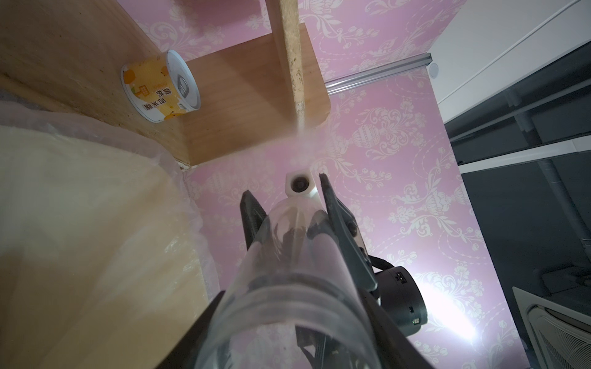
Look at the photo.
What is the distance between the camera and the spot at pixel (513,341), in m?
~0.664 m
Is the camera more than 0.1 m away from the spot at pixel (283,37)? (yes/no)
yes
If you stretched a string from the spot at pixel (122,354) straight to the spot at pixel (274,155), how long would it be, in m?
~0.625 m
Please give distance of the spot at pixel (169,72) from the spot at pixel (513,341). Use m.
~1.130 m
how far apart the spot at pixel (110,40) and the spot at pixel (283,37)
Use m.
~0.228 m
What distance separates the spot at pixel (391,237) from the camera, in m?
~0.715 m
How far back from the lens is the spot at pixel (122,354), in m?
~0.196 m
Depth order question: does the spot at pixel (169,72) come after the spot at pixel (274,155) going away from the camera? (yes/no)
no
